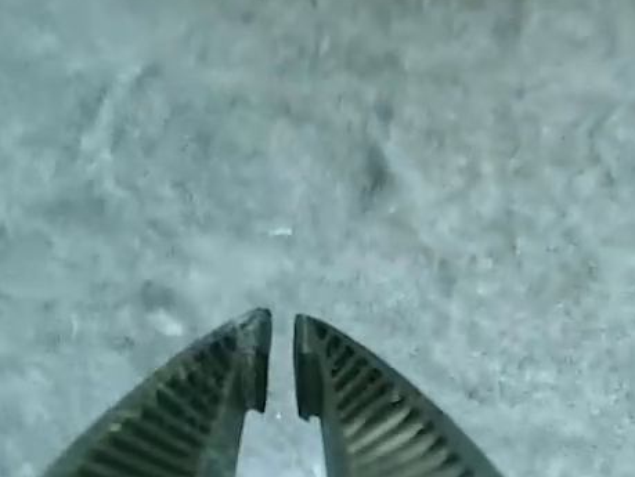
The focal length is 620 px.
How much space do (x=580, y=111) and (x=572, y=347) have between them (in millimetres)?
82

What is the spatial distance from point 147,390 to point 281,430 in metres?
0.093

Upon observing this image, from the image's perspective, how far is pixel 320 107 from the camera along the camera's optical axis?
0.682 feet

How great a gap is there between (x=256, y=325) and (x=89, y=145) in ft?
0.351

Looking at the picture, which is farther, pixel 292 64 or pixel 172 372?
pixel 292 64

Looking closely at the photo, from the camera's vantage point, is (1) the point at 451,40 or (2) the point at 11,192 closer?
(2) the point at 11,192

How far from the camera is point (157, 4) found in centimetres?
20.9

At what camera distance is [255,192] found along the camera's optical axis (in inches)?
7.86

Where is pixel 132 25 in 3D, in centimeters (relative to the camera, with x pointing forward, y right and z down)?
(20.6, -6.2, -7.1)

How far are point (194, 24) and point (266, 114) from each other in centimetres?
4.0

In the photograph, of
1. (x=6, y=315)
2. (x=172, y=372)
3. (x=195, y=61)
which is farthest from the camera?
(x=195, y=61)

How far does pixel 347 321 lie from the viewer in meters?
0.195

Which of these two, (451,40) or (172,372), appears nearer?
(172,372)

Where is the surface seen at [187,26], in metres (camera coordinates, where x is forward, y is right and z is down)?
(0.208, -0.044, -0.071)

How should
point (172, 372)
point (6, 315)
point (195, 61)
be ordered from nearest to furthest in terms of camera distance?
point (172, 372) → point (6, 315) → point (195, 61)

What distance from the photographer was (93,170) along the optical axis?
0.641ft

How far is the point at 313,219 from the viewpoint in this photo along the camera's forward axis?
7.88 inches

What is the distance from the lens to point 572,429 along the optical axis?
19.7 centimetres

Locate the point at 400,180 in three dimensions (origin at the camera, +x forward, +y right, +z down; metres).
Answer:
(0.206, 0.028, -0.019)

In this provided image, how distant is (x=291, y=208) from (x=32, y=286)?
0.080m

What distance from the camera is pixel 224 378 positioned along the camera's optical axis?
0.108 metres

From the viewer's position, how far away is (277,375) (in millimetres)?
189

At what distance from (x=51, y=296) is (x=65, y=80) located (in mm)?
69
